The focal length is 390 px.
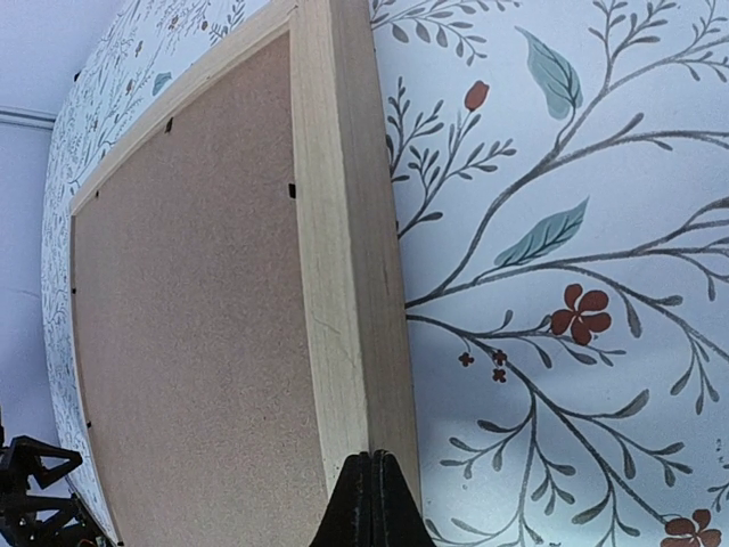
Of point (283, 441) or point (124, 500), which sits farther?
point (124, 500)

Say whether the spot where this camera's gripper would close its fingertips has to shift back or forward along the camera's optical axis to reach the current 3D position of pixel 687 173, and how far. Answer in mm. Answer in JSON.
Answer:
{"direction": "back", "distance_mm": 22}

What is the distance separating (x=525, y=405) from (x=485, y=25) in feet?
0.372

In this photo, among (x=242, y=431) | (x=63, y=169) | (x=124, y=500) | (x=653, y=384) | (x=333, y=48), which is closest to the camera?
(x=653, y=384)

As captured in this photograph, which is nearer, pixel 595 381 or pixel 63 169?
pixel 595 381

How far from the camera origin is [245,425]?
0.139m

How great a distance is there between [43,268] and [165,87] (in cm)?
54.9

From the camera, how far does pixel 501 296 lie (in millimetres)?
101

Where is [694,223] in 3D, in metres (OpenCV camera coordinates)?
(0.080, -0.012, 0.071)

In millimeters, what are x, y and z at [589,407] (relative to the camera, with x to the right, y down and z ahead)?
(58, 35, 86)

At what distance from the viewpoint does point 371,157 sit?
0.114m

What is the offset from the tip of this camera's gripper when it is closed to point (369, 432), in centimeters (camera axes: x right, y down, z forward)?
(-0.1, -1.0, 0.3)

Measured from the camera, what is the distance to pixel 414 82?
0.116 meters

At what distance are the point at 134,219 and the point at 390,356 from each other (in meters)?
0.180

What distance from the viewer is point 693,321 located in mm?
71

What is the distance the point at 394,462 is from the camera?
0.085 metres

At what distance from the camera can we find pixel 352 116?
0.360 ft

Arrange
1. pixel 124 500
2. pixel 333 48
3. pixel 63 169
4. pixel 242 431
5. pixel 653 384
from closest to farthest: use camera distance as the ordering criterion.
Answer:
pixel 653 384 < pixel 333 48 < pixel 242 431 < pixel 124 500 < pixel 63 169

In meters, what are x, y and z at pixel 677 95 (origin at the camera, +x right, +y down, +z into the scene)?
(0.080, -0.046, 0.071)

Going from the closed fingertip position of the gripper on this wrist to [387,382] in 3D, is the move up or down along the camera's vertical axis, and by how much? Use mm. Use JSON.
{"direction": "up", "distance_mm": 21}

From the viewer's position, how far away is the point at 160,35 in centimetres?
24.4

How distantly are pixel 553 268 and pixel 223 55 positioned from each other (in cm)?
16.0

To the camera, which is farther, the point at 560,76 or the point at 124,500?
the point at 124,500

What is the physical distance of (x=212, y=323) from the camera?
15.0 centimetres

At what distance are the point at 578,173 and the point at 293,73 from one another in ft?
0.311

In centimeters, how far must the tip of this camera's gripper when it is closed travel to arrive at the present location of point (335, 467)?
1.5

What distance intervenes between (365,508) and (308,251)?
0.230ft
